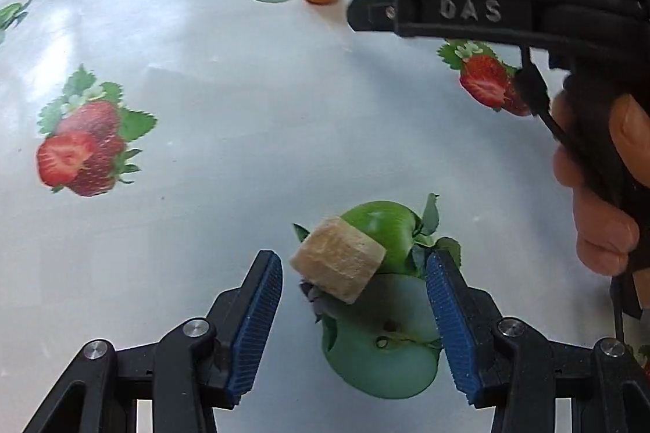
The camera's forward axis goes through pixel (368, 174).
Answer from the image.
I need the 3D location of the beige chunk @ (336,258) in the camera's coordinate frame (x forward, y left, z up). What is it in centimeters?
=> (13.0, 0.6, -3.4)
